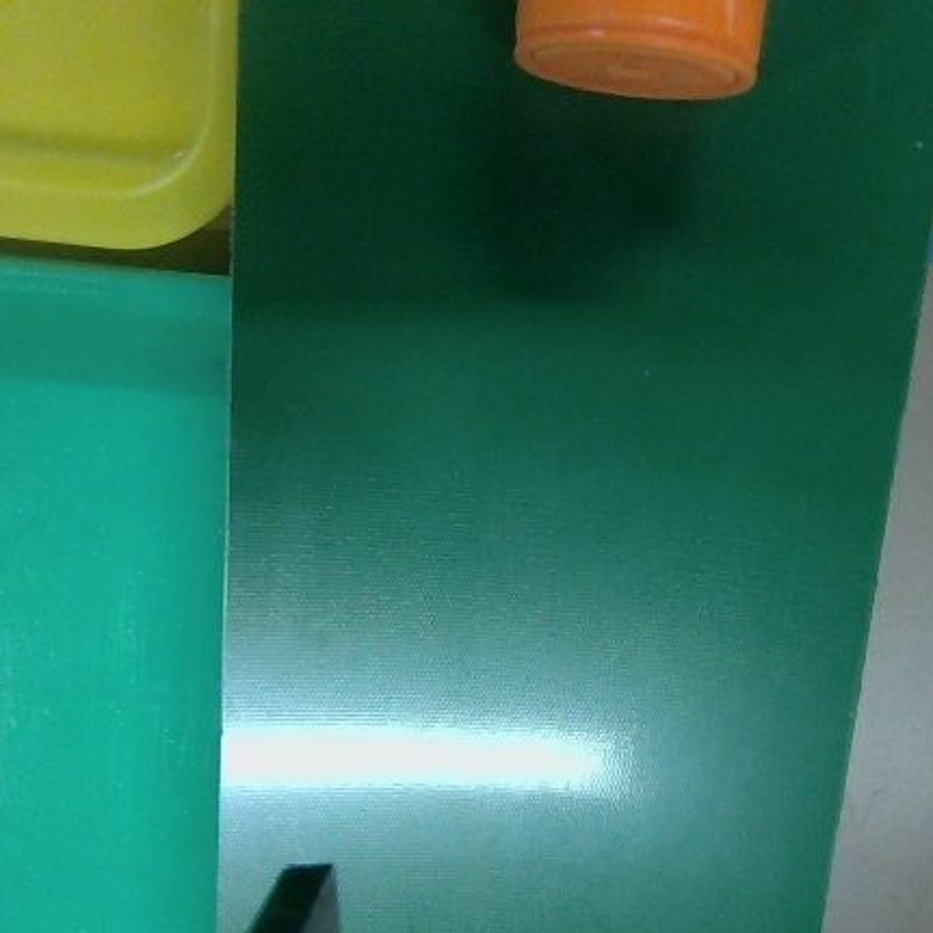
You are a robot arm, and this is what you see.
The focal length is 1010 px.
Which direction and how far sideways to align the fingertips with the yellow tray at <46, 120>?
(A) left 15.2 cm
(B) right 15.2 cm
(A) left 15.2 cm
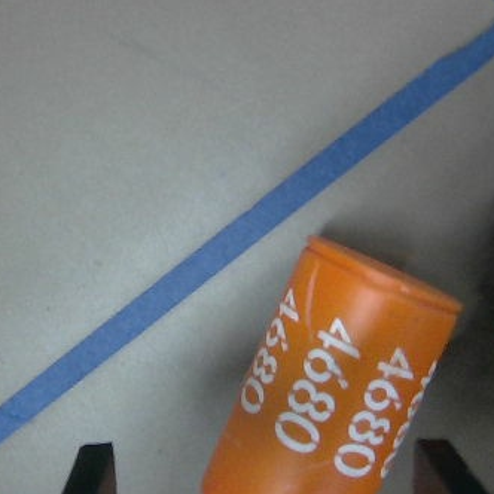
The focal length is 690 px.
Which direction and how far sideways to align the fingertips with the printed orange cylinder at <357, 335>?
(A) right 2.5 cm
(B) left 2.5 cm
(A) right 2.5 cm
